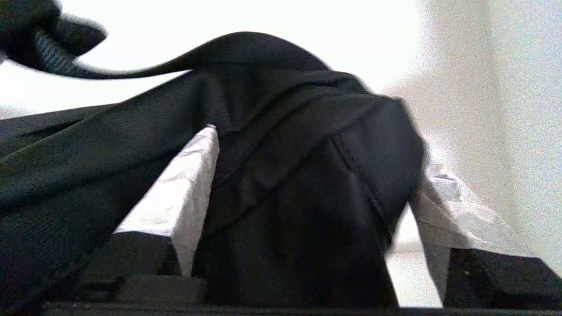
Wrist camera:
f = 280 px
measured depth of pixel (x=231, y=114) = 15 centimetres
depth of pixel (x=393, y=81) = 39 centimetres
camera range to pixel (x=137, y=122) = 14 centimetres
